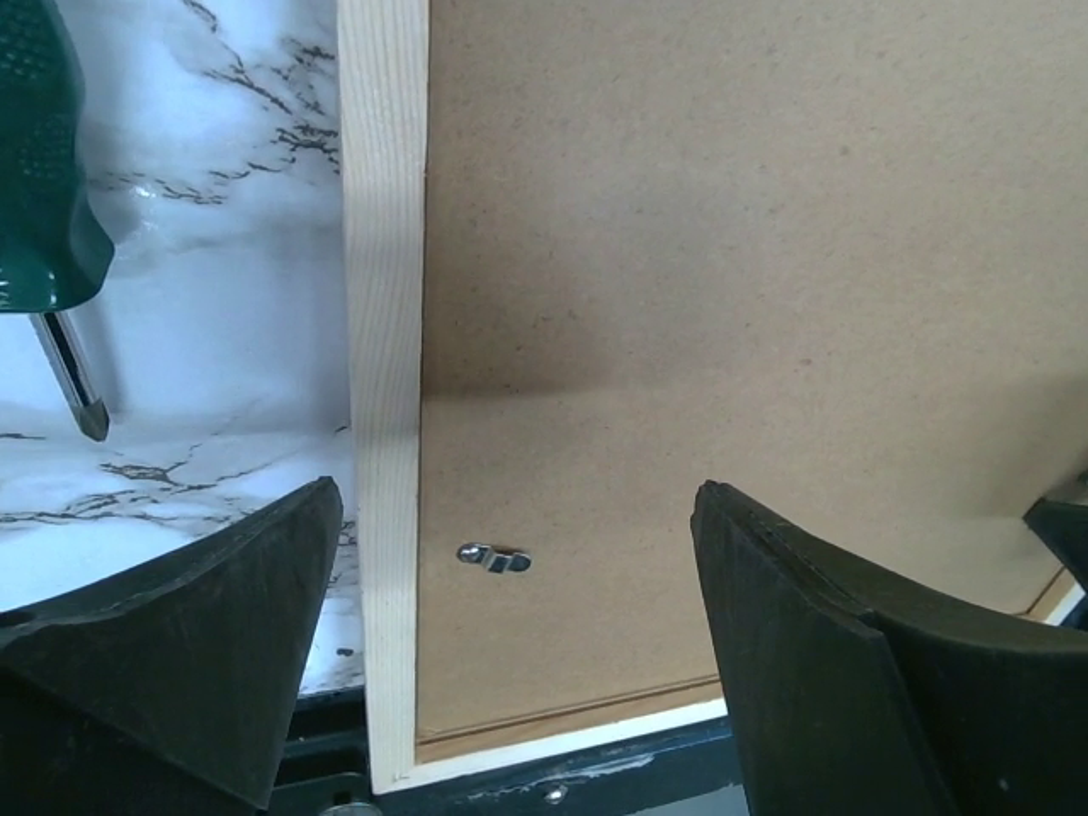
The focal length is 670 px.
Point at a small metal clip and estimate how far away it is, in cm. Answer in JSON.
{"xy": [497, 560], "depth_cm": 20.2}
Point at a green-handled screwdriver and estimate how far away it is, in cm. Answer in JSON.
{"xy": [55, 247], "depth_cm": 10.8}
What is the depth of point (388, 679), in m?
0.20
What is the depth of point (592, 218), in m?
0.15
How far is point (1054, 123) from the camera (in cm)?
17.9
